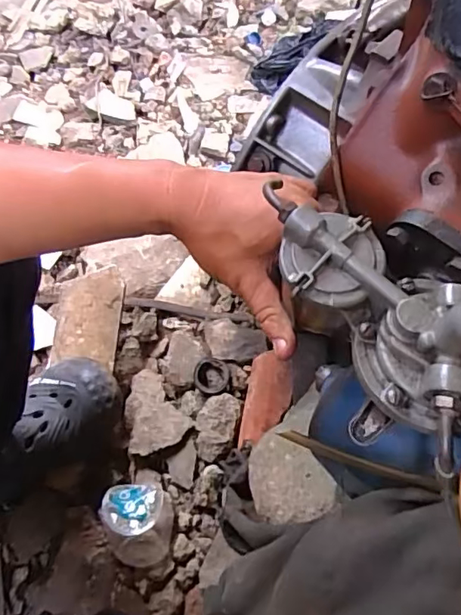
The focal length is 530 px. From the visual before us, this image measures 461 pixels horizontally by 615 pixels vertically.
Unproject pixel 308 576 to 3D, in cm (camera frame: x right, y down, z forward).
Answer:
(5.1, 17.1, 37.7)

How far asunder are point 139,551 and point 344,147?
529 mm

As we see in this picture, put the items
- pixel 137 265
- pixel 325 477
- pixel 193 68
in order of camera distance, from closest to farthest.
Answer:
1. pixel 325 477
2. pixel 137 265
3. pixel 193 68

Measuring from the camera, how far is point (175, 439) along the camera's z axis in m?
0.708

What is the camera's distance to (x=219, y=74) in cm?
104.3

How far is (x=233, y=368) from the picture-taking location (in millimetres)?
753

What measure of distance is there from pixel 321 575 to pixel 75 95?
0.953m

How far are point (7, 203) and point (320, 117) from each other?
25.6 centimetres

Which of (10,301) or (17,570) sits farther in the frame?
(17,570)

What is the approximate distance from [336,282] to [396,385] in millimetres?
58

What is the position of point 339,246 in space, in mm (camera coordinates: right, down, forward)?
(57, -34, 275)

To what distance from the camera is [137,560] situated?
0.655 metres

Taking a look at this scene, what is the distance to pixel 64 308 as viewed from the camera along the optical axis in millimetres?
738

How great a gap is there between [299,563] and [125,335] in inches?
18.88

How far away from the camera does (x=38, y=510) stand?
2.282 feet

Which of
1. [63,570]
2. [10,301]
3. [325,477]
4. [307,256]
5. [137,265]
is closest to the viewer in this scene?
[307,256]

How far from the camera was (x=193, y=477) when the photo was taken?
706 millimetres

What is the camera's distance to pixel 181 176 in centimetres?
32.6

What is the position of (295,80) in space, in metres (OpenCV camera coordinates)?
(0.054, -0.190, 0.416)

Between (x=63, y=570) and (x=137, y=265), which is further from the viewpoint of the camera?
(x=137, y=265)

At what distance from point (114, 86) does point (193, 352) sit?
0.594 m

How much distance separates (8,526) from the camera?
27.06 inches

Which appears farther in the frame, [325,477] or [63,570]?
[63,570]
